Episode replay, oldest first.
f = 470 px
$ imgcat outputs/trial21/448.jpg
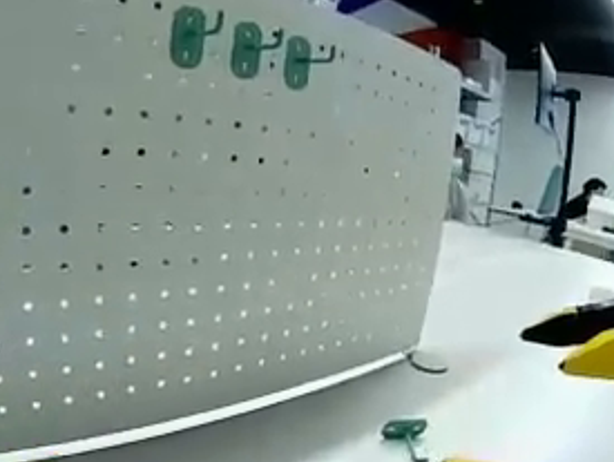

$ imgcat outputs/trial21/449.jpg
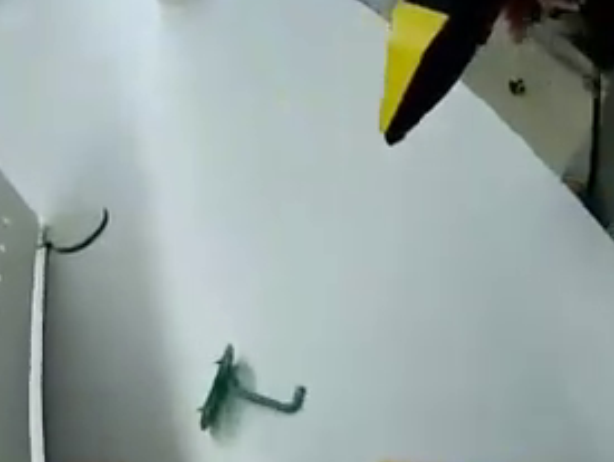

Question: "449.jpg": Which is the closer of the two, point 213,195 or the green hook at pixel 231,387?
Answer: green hook at pixel 231,387

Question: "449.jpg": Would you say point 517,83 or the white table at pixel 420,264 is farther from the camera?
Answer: point 517,83

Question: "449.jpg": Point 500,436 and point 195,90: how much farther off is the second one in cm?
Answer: 23.5

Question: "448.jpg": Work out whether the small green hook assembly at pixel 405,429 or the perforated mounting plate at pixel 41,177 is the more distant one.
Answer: small green hook assembly

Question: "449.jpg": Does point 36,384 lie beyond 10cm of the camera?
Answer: Yes.

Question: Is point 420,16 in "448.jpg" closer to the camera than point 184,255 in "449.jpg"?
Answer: No.

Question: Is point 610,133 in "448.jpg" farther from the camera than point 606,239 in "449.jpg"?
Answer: Yes.

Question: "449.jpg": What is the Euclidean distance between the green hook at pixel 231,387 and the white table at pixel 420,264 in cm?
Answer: 12.2

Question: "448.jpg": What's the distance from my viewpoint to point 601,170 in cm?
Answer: 485.6

